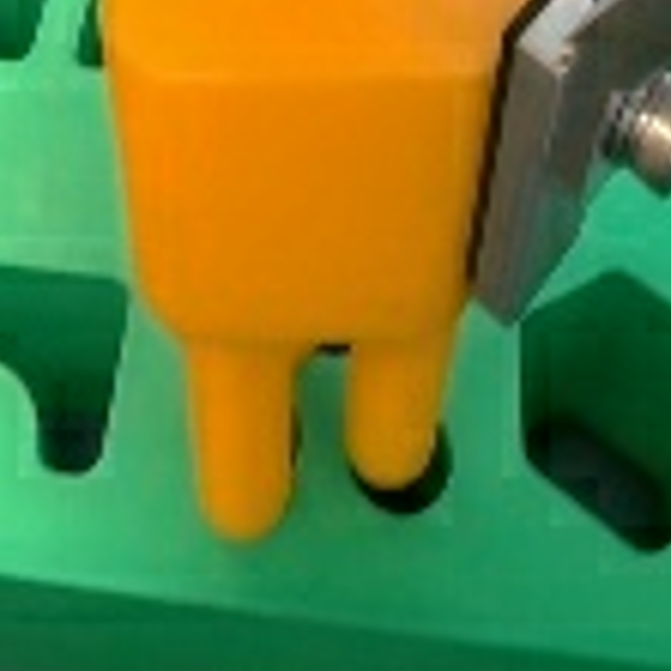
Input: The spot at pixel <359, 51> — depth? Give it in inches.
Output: 4.1 inches
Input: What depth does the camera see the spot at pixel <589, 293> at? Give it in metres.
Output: 0.226 metres
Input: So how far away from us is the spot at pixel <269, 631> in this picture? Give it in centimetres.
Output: 19.2 centimetres
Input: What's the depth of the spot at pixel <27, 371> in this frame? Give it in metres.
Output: 0.243 metres
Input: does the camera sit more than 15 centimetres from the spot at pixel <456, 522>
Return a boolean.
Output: true
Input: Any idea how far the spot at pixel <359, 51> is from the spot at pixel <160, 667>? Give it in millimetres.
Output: 138 millimetres
